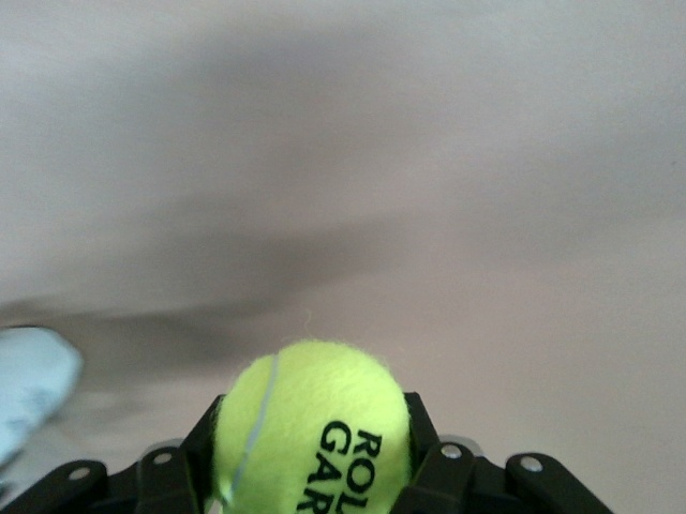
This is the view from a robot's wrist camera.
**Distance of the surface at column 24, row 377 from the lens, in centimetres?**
31.3 centimetres

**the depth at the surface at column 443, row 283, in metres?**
0.298 metres

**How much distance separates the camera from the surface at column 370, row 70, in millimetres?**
225 millimetres

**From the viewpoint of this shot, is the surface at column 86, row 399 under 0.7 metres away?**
yes

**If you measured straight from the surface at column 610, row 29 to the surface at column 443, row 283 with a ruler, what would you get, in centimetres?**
17.3 centimetres

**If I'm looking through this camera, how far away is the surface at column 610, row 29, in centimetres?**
20.8 centimetres

